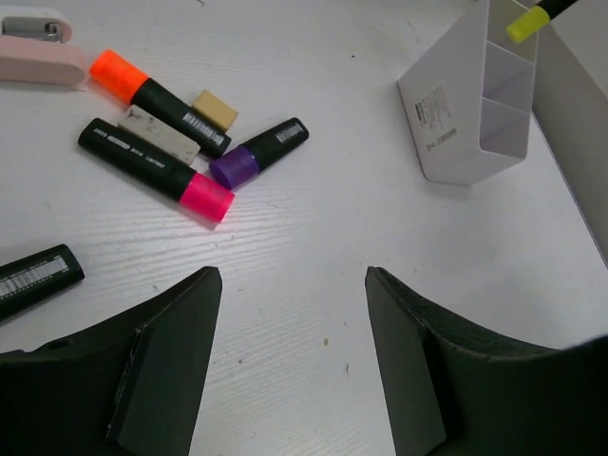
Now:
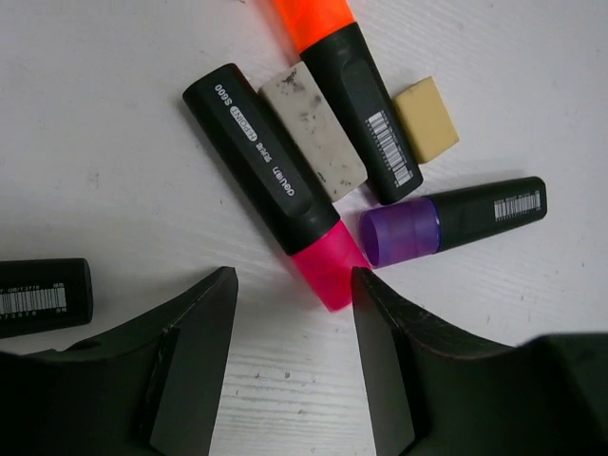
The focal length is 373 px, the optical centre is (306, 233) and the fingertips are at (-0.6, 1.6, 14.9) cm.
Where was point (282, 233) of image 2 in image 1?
[167, 190]
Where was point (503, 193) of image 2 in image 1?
[278, 129]
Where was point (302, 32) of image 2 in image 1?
[125, 92]
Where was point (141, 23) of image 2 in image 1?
[37, 117]
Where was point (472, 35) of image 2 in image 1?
[217, 66]
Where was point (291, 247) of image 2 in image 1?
[176, 196]
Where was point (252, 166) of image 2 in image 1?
[134, 162]
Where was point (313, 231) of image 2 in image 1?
[184, 181]
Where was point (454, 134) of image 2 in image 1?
[234, 111]
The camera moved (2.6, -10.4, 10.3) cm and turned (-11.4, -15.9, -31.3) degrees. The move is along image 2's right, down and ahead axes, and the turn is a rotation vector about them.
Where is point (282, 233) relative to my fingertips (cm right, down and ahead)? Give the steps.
Same point in image 1: (167, 190)
Lens distortion: small
With the camera's turn undone = (167, 190) rotated by (11.4, 15.9, 31.3) degrees = (329, 79)
Disparity in y = 79 - 233 = -154 px
Pixels from centre = 79 - 233 = -154 px
Depth = (focal length * move down - pixels from centre * move ahead) / disparity = (373 * (-10.4) - (-154) * 10.3) / (-154) = (-3879.2 - (-1586.2)) / (-154) = -2293 / (-154) = 14.9 cm
Right of the camera = (x - centre x) * depth / focal length = (282 - 306) * 14.9 / 373 = -1.0 cm
Down from the camera = (y - centre y) * depth / focal length = (233 - 233) * 14.9 / 373 = 0.0 cm
From the fingertips = (right, down, depth) - fingertips = (-1.0, 0.0, 14.9) - (-0.6, 1.6, 14.9) = (-0.4, -1.6, 0.0) cm
Would the fingertips close on that exact spot? maybe
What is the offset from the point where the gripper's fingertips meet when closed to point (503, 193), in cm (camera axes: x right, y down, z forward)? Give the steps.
Same point in image 1: (278, 129)
Lens distortion: small
With the camera's turn undone = (278, 129) rotated by (11.4, 15.9, 31.3) degrees = (468, 71)
Disparity in y = 71 - 193 = -122 px
Pixels from centre = 71 - 233 = -162 px
Depth = (focal length * move down - pixels from centre * move ahead) / disparity = (373 * (-10.4) - (-162) * 10.3) / (-122) = (-3879.2 - (-1668.6)) / (-122) = -2210.6 / (-122) = 18.1 cm
Right of the camera ~ 9.7 cm
Down from the camera ~ -2.0 cm
From the fingertips = (right, down, depth) - fingertips = (9.7, -2.0, 18.1) - (-0.6, 1.6, 14.9) = (10.3, -3.6, 3.2) cm
Would the fingertips close on that exact spot? no
